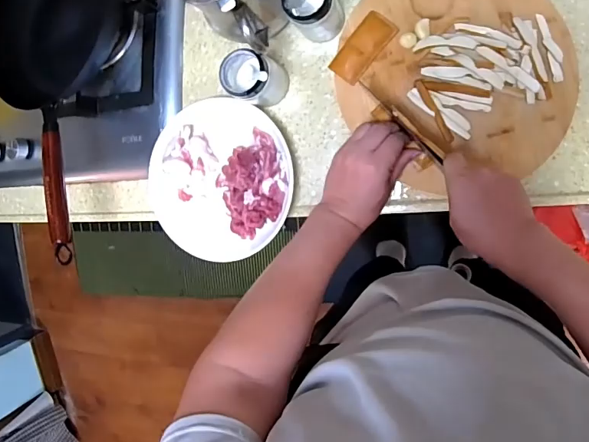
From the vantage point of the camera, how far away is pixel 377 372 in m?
0.35

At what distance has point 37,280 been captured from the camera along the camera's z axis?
1892 millimetres

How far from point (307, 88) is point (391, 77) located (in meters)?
0.12

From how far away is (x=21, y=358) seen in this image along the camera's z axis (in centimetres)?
166.8

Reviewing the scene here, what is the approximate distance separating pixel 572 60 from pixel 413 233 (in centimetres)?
91.6

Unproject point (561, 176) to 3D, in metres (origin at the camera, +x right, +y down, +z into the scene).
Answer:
(0.359, -0.057, 0.564)

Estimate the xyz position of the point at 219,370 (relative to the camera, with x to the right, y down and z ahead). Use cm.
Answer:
(-7.1, 13.3, 40.7)

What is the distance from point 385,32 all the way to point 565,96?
257 mm

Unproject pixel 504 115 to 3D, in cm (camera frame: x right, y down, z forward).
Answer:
(26.9, -13.6, 55.7)

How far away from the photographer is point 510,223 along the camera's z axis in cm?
43.9

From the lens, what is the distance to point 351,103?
24.10 inches

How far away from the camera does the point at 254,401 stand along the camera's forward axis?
0.40 metres

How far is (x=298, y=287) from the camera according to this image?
1.608 ft

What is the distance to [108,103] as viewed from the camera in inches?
28.70

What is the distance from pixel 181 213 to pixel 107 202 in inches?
6.69

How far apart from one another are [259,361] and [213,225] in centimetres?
28.9

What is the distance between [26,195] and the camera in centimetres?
82.1
